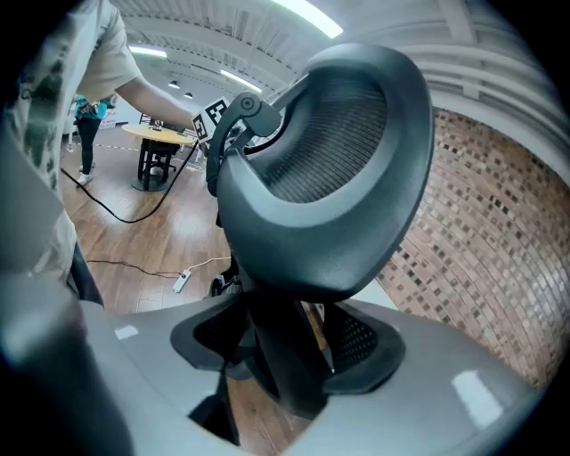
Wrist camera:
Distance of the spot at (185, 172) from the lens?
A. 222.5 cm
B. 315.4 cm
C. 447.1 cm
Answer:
A.
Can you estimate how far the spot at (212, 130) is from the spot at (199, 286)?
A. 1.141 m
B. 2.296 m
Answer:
A.
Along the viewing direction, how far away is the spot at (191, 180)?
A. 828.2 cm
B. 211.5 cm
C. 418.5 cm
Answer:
B.
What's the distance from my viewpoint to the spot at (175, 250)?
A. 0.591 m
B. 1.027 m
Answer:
B.
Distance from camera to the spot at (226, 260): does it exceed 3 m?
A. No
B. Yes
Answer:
A.
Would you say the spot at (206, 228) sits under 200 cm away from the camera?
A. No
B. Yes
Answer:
B.
